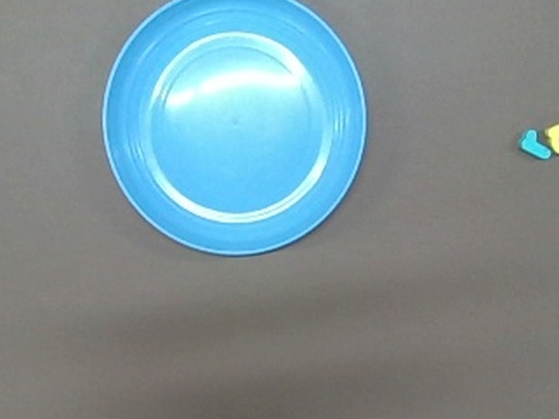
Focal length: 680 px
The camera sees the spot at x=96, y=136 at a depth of 53.4 cm.
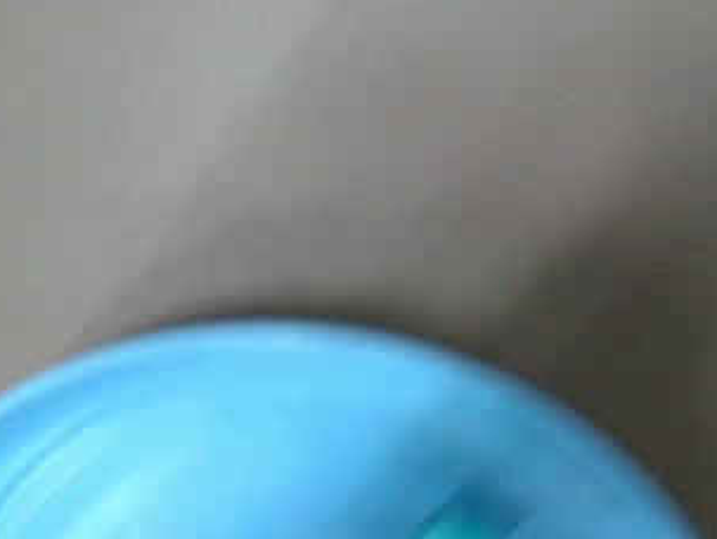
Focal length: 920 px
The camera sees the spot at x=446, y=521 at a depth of 19.4 cm.
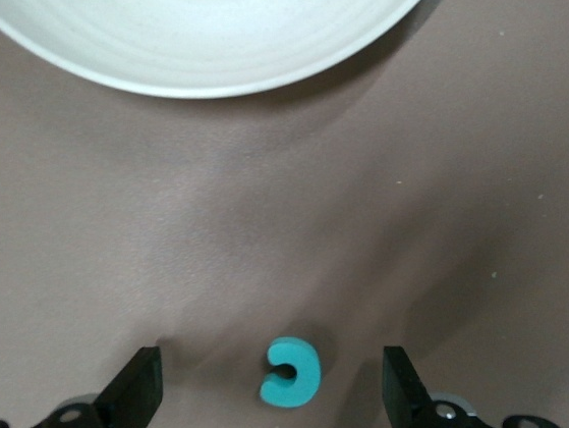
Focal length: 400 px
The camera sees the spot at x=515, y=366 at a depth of 15.6 cm.
